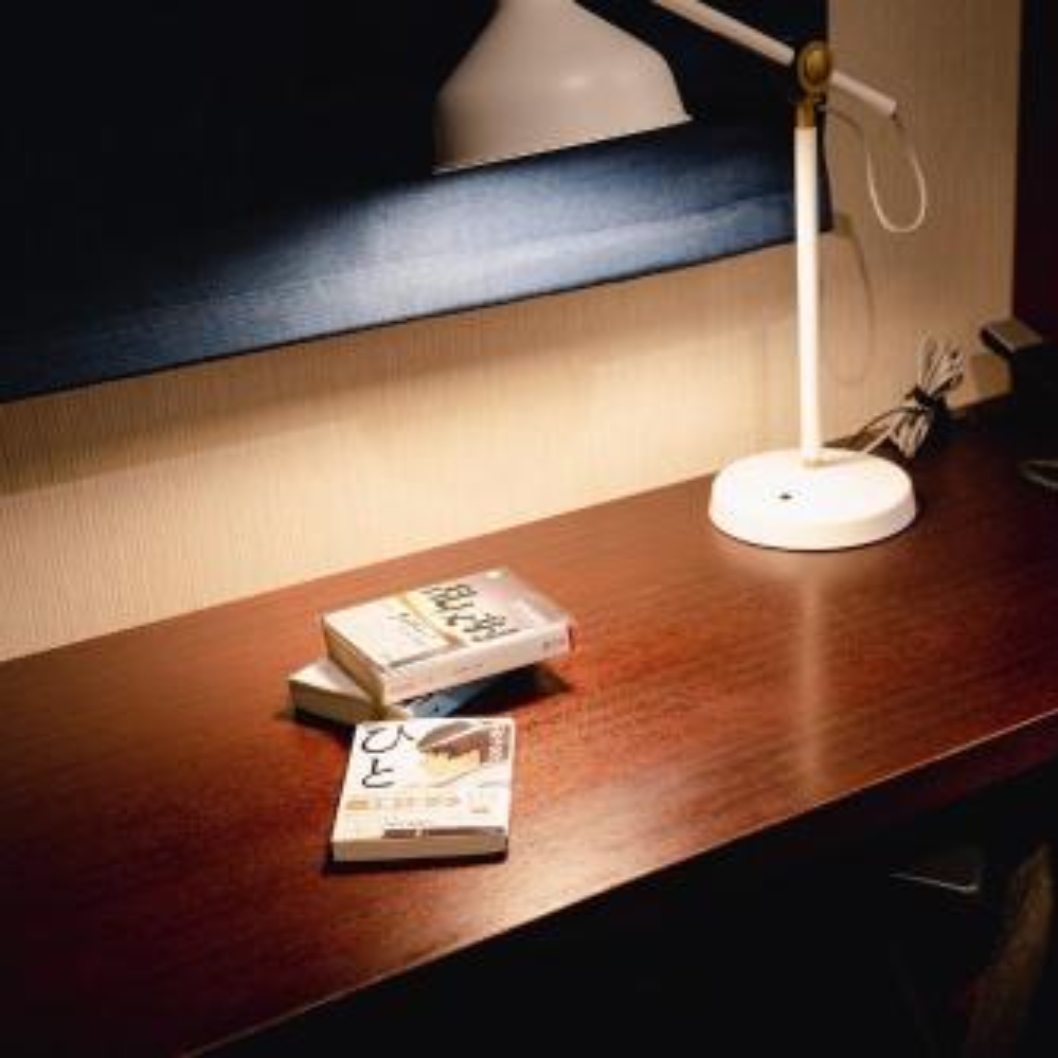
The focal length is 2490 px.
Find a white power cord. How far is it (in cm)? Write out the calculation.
Location: (872, 176)
Endpoints: (834, 106), (916, 230)
Size in pixels = sqrt((916 - 834)**2 + (230 - 106)**2) = 149 px
Real size ~ 11.3 cm
Depth = focal length * real size / size in pixels = 2490 * 11.3 / 149 = 188.8 cm
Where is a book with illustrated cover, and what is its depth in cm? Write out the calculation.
Location: (446, 633)
Endpoints: (328, 652), (567, 614)
Size in pixels = sqrt((567 - 328)**2 + (652 - 614)**2) = 242 px
Real size ~ 15.1 cm
Depth = focal length * real size / size in pixels = 2490 * 15.1 / 242 = 155.4 cm
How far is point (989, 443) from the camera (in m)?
1.961
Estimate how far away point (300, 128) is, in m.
1.604
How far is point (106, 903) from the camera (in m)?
1.398
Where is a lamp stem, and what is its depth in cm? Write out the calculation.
Location: (808, 287)
Endpoints: (802, 106), (811, 465)
Size in pixels = sqrt((811 - 802)**2 + (465 - 106)**2) = 359 px
Real size ~ 25.3 cm
Depth = focal length * real size / size in pixels = 2490 * 25.3 / 359 = 175.5 cm
